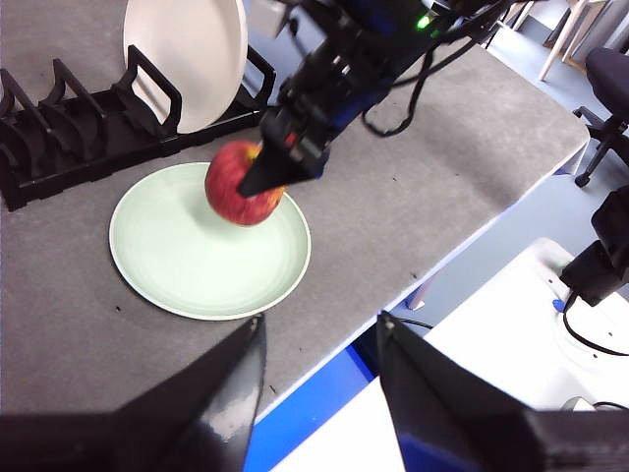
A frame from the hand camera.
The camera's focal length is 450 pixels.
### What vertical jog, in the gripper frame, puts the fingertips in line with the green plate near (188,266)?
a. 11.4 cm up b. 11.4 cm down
b

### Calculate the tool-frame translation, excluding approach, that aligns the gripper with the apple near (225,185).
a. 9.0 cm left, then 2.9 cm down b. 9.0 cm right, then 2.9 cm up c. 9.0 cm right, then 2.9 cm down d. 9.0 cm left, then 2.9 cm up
a

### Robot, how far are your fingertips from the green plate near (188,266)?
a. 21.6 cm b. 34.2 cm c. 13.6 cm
b

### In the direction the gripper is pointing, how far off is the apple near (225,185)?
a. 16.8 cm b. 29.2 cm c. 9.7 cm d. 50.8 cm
b

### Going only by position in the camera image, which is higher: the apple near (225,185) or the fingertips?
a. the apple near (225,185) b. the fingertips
a

